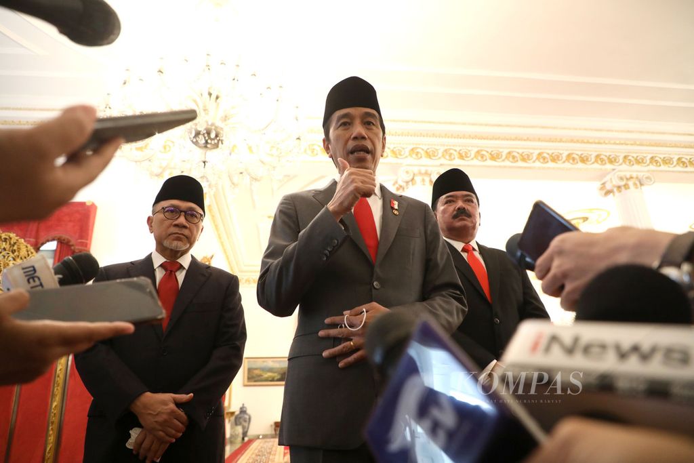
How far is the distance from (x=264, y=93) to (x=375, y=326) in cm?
390

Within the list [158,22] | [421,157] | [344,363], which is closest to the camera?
[344,363]

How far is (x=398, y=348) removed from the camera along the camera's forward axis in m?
0.39

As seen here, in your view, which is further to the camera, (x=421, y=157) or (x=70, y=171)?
(x=421, y=157)

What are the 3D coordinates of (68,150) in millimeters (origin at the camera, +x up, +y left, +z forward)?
(99, 343, 517)

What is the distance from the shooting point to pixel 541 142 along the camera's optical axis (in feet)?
20.4

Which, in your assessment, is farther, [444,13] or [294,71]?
[294,71]

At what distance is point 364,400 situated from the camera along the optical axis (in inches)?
47.0

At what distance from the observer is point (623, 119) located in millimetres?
6320

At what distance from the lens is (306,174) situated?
6.45 meters

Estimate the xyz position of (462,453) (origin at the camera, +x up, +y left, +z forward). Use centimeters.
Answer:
(-17, -9, 33)

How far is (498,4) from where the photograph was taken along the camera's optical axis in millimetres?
4277

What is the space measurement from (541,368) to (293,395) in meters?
1.06

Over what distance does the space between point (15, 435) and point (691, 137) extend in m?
9.65

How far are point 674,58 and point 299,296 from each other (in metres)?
6.11

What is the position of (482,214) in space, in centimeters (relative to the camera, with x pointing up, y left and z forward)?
(36, -291, 899)

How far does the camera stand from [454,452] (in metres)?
0.33

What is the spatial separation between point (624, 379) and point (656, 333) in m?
0.04

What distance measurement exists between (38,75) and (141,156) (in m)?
2.42

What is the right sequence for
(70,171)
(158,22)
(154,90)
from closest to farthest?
1. (70,171)
2. (154,90)
3. (158,22)

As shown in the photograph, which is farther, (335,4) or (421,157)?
(421,157)

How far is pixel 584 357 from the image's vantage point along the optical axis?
31 centimetres

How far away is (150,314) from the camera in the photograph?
654 mm
